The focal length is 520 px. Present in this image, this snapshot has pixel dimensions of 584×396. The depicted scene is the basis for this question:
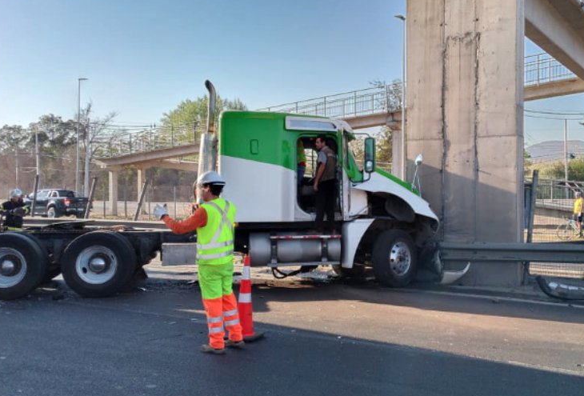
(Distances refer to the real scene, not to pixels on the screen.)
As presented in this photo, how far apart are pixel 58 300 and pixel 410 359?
211 inches

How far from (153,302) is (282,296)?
199 centimetres

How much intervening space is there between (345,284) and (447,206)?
2.54m

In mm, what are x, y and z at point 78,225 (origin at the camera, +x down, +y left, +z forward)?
(454, 3569, 8605)

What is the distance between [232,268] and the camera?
526 centimetres

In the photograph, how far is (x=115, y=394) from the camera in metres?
4.05

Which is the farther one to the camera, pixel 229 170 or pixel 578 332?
pixel 229 170

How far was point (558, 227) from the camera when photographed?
20.3 m

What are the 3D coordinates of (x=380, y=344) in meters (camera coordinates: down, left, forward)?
(1.57, -0.95, 5.55)

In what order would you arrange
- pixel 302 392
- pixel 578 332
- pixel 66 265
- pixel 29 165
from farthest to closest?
pixel 29 165 → pixel 66 265 → pixel 578 332 → pixel 302 392

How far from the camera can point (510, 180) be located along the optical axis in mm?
9366

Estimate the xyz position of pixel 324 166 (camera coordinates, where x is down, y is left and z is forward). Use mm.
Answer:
(-503, -522, 8336)

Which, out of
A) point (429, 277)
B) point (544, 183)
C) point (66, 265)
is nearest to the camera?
point (66, 265)

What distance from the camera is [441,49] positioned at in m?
10.1

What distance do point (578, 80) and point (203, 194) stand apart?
25543 mm

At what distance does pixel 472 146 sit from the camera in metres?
9.73

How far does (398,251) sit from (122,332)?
15.6ft

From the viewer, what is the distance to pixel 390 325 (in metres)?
6.39

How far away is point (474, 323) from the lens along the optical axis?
21.5 ft

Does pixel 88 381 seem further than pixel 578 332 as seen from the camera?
No

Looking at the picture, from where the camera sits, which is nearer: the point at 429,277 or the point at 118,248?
the point at 118,248

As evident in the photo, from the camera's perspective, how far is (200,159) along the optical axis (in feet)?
27.7

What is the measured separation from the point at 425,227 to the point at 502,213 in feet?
4.61
